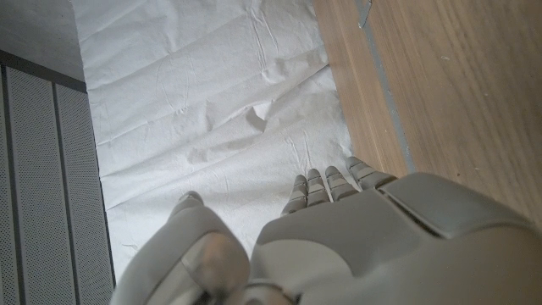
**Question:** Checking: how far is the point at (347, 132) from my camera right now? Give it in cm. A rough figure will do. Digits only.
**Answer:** 54

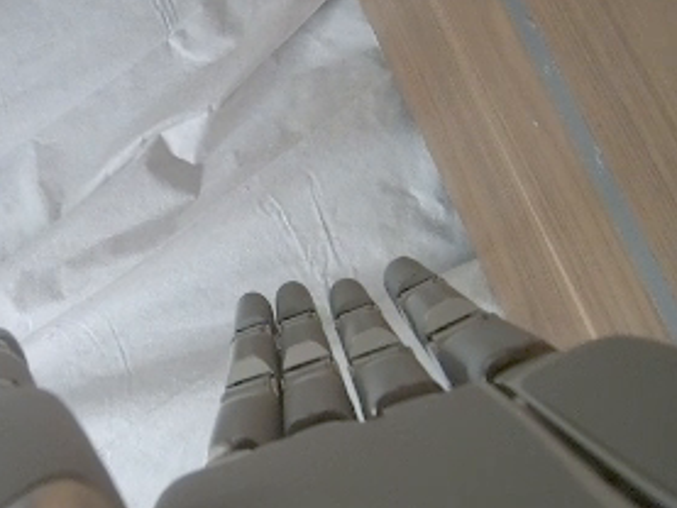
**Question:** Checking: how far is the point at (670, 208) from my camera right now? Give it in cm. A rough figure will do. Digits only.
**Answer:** 29

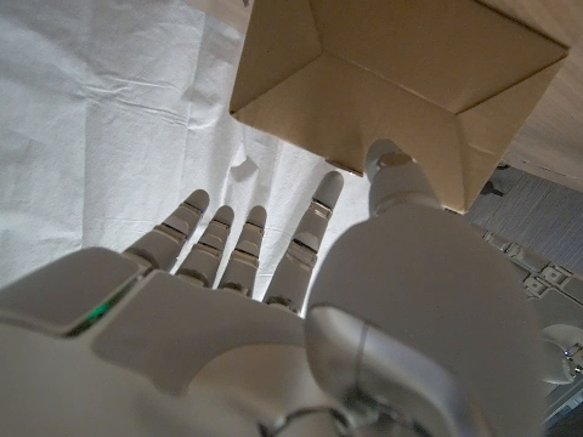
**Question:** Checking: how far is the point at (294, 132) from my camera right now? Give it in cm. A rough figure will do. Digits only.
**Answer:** 15

